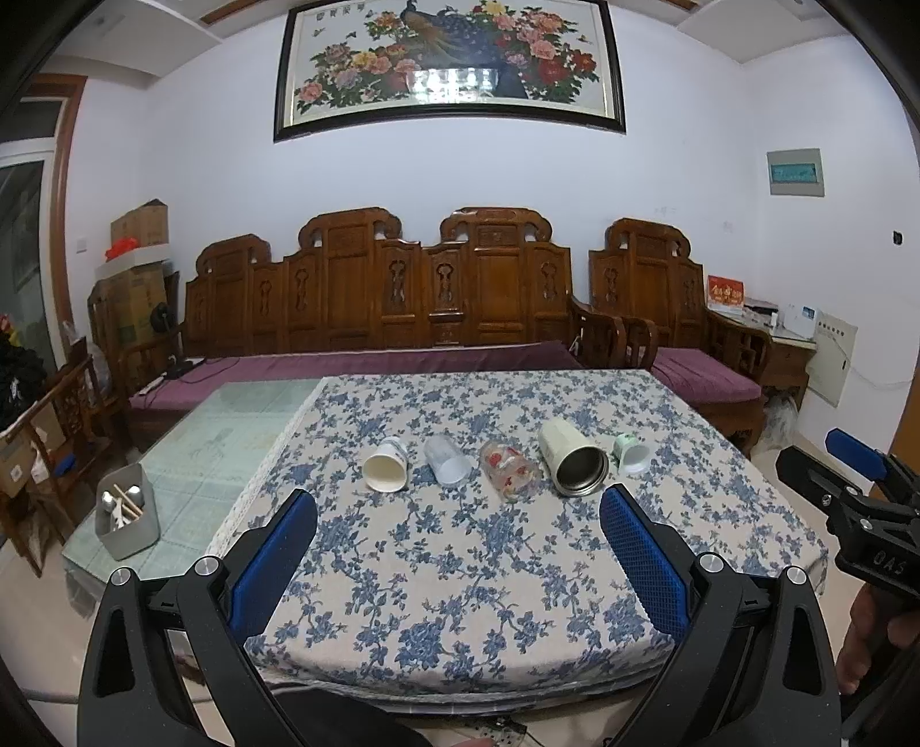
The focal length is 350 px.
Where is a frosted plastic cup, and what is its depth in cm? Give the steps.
Position in the image: (447, 461)
Endpoints: (435, 436), (459, 483)
Size in the image = sqrt((459 - 435)^2 + (483 - 436)^2) = 53 px
Real size: about 9.1 cm
Depth = focal length * real size / size in the image = 350 * 9.1 / 53 = 60.1 cm
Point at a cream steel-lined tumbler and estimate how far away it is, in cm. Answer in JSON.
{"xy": [572, 464], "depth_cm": 53.3}
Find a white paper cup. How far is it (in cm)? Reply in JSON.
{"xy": [387, 466], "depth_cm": 53.3}
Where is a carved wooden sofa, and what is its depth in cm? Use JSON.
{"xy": [403, 299], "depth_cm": 159.8}
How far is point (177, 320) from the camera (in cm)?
164.4
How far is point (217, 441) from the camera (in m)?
0.675
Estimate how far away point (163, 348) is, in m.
1.398
